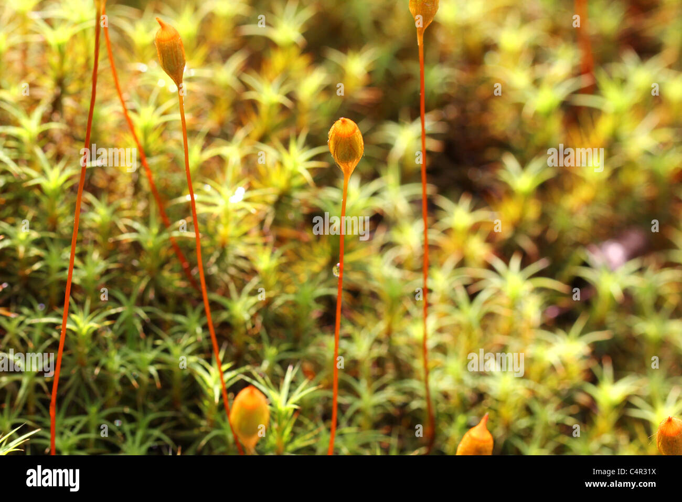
The distance of the orange moss capsule at x=170, y=51 from the slender stem at x=423, y=213 is about 0.025 meters.
The real-world length of the orange seta at x=174, y=69 comes to approximately 0.032 meters.
